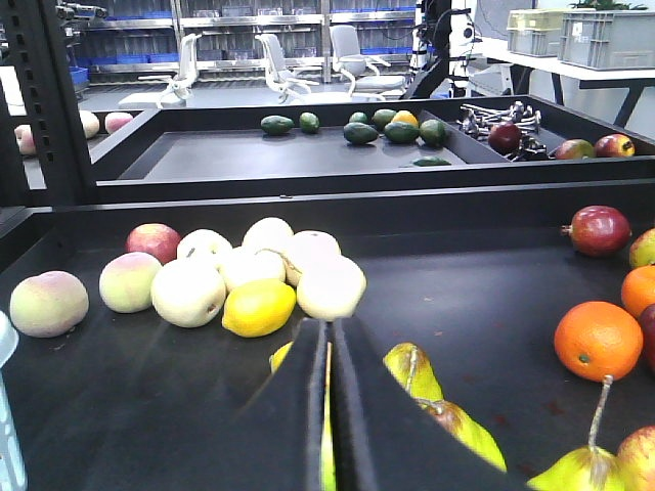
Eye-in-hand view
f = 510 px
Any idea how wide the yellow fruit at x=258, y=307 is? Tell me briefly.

Roughly 8 centimeters.

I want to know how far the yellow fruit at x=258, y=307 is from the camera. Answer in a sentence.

I'd say 57 centimeters.

